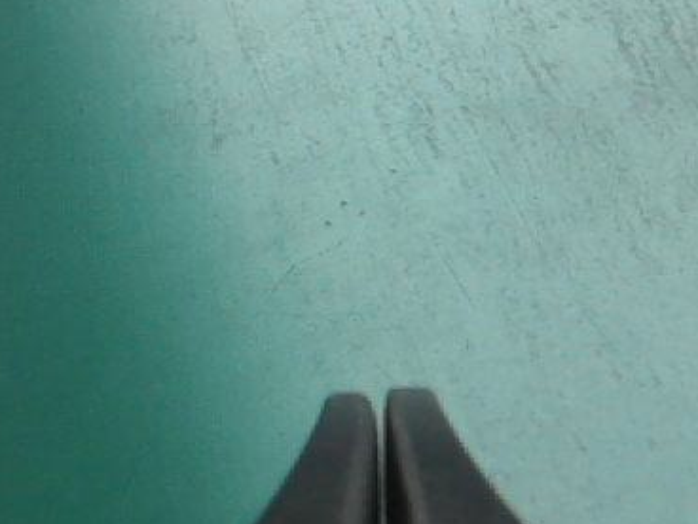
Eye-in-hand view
Operator: How much more distant than point (x=672, y=238) is point (x=317, y=105)? Report lengths in cm.
Robot: 7 cm.
Operator: How much more distant than point (x=264, y=477) is point (x=203, y=198)? Report lengths in cm.
Robot: 8 cm.
Operator: what's the real distance point (x=522, y=154) to point (x=203, y=198)
Report lengths in cm.
Robot: 15 cm.
